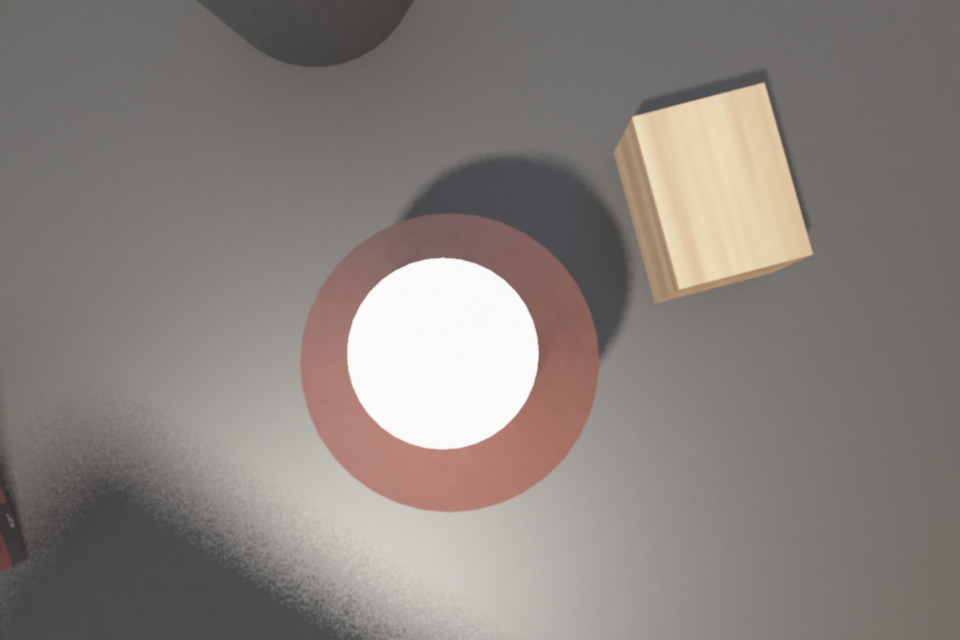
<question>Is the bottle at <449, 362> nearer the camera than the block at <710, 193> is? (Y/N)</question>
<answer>Y.</answer>
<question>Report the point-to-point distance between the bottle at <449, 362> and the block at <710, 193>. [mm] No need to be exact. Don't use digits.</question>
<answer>One hundred seventeen millimetres.</answer>
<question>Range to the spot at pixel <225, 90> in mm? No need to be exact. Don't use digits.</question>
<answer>Three hundred thirty-two millimetres.</answer>
